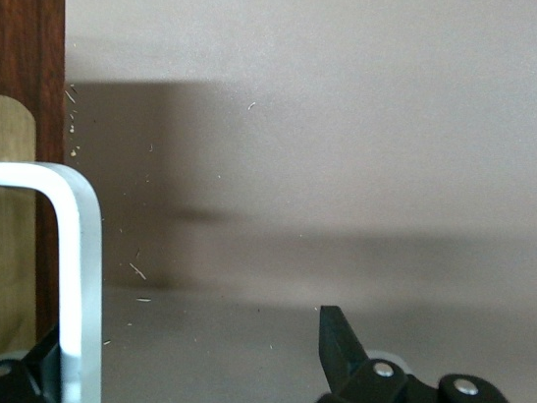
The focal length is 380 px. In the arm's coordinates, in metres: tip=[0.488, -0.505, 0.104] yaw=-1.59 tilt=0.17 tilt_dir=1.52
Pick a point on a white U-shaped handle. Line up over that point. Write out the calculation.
White U-shaped handle: at (70, 193)
Spot straight below the gripper: (245, 245)
Gap right in the image: about -0.029 m
Gap up in the image: about 0.061 m
Image right, in the arm's axes = (cos(yaw), sin(yaw)) = (cos(-1.59), sin(-1.59)) = (-0.019, -1.000)
Image up, in the arm's axes = (-sin(yaw), cos(yaw)) = (1.000, -0.019)
Move = gap right * image right + gap up * image up = -0.029 * (-0.019, -1.000) + 0.061 * (1.000, -0.019) = (0.062, 0.028) m
New position = tip + move = (0.488, -0.505) + (0.062, 0.028) = (0.550, -0.477) m
Distance to move = sqrt(0.062^2 + 0.028^2) = 0.068 m
Lined up to begin with (within 0.02 m)? 0.068 >= 0.02, so no
